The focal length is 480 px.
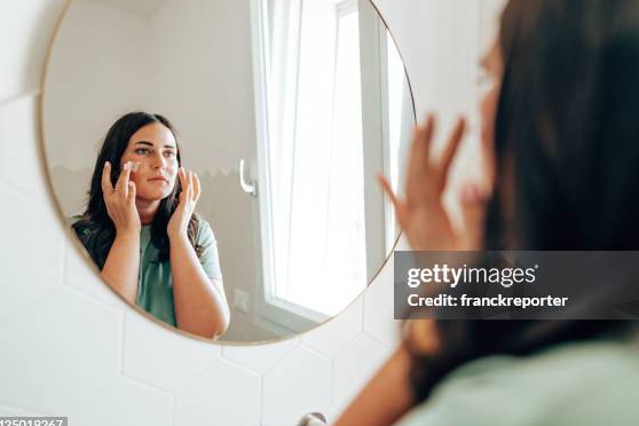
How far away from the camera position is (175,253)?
70 cm

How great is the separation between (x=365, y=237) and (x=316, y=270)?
0.12 metres

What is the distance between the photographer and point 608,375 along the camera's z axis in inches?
21.2

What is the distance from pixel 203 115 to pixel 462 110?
0.65 metres

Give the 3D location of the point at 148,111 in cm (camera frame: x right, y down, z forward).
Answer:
(-24, -14, 67)

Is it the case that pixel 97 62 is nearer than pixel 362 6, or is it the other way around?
pixel 97 62

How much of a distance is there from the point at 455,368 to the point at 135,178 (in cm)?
63

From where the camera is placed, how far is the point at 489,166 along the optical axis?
2.64 ft

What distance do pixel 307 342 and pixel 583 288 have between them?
482mm

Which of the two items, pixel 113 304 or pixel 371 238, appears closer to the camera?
pixel 113 304

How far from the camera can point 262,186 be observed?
30.8 inches

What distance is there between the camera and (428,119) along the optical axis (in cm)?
102

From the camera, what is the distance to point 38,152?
1.99 feet

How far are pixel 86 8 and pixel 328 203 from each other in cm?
47

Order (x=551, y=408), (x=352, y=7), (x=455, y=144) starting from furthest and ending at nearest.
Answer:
1. (x=455, y=144)
2. (x=352, y=7)
3. (x=551, y=408)

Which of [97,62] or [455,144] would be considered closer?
[97,62]

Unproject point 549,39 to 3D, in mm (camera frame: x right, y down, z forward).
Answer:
(339, -256, 697)

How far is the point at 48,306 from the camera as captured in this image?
0.63 metres

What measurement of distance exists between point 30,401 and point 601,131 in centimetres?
85

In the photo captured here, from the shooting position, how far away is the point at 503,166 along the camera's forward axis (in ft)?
2.54

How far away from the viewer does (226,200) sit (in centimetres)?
74

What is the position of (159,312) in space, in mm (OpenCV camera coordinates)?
(-230, 143, 699)

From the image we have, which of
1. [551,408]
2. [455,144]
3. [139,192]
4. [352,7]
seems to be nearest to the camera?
[551,408]
